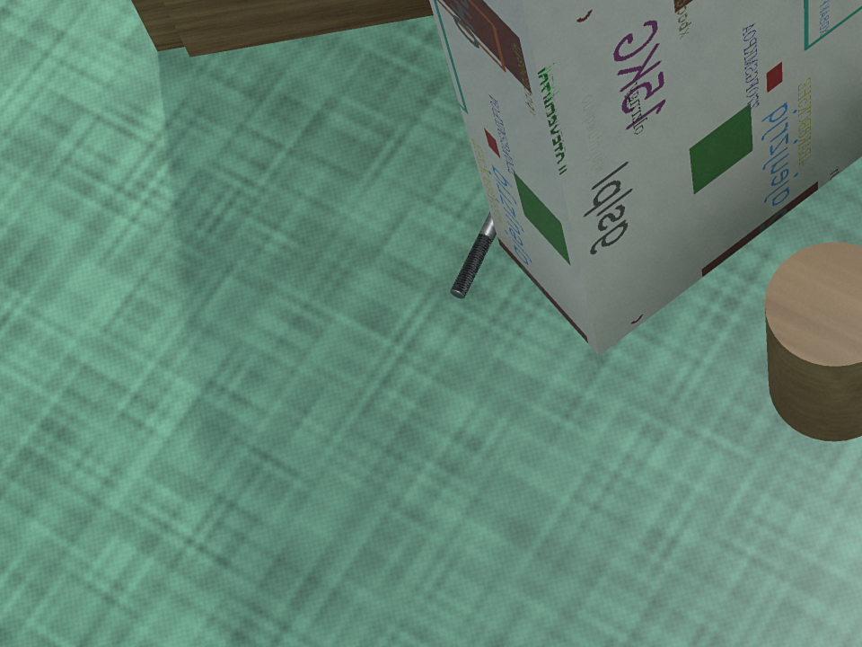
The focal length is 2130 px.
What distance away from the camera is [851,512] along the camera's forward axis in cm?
47.2

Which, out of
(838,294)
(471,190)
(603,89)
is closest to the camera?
(603,89)

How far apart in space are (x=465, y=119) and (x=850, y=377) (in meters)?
0.099

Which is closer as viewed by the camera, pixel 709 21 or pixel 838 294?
pixel 709 21

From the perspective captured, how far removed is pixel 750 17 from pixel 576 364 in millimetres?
108

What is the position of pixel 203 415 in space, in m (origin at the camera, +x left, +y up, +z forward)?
(0.054, -0.022, 0.507)

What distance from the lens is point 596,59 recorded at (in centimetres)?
39.5

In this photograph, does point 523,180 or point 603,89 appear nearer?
point 603,89

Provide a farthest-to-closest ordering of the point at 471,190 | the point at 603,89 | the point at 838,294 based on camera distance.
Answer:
the point at 471,190, the point at 838,294, the point at 603,89

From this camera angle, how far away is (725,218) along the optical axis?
0.484 meters

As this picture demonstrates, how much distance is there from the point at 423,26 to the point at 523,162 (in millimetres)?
117

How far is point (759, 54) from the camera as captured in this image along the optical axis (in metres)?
0.435

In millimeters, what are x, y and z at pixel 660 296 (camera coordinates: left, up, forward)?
(-53, 6, 494)

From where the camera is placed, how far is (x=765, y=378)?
0.488m

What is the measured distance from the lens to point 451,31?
0.421m

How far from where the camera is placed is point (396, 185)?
1.725 feet

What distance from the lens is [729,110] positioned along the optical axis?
44.5 centimetres

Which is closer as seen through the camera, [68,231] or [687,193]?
[687,193]

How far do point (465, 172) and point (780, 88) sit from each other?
9.8cm

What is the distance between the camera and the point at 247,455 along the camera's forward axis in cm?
50.1

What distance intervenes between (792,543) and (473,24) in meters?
0.144

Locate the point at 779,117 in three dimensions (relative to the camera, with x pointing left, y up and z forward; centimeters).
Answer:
(-7.6, 4.5, 46.3)

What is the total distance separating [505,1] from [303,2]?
0.555 ft
